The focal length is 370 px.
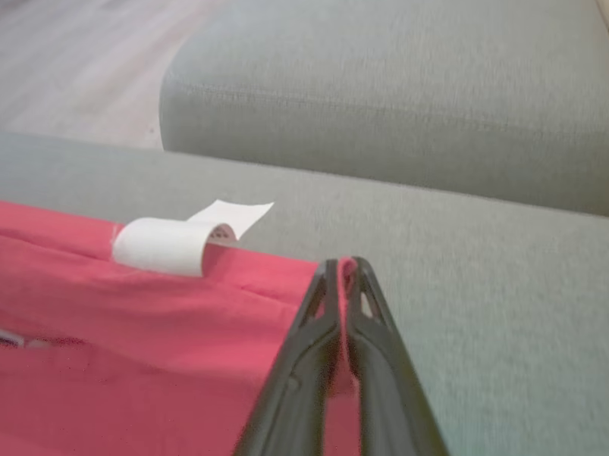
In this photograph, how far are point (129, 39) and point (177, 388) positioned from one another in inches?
57.45

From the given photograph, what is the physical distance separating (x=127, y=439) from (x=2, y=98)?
1368 millimetres

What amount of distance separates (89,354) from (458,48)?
1.384ft

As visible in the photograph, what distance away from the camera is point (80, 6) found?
5.133ft

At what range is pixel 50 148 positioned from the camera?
1.098ft

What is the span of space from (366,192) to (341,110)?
0.511ft

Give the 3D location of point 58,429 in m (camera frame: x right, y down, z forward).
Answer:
(-0.100, 0.082, 0.155)

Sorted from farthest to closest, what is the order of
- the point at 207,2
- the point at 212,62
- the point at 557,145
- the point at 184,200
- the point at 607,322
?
1. the point at 207,2
2. the point at 212,62
3. the point at 557,145
4. the point at 184,200
5. the point at 607,322

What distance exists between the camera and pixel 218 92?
0.43 m

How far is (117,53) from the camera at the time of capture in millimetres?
1262

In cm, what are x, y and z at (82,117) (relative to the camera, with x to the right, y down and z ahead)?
(-58.4, -29.2, 104.0)

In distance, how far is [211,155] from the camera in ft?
1.52

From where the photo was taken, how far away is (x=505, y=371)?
6.32 inches

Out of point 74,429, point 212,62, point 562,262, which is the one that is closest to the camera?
point 74,429

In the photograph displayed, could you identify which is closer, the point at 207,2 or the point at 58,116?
the point at 58,116

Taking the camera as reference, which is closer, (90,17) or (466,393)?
(466,393)

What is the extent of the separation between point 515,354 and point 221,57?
1.387 feet

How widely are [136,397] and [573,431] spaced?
0.604 feet

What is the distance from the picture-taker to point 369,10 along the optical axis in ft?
1.47

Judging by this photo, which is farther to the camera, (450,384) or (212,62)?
(212,62)

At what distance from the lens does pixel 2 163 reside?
318mm

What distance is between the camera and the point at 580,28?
1.374 feet

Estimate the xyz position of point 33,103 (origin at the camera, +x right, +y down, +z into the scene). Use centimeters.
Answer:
(-76.0, -35.1, 111.4)
